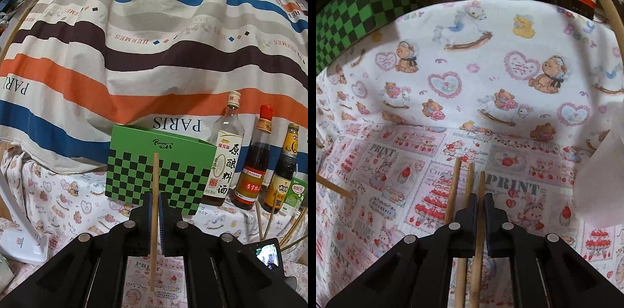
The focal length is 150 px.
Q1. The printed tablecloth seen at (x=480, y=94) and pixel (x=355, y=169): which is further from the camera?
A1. pixel (x=355, y=169)

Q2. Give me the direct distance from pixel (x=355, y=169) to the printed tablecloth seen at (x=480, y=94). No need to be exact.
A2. 20 centimetres

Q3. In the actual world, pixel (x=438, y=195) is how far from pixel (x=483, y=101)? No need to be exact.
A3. 10 centimetres

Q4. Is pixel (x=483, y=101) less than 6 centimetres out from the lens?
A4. no

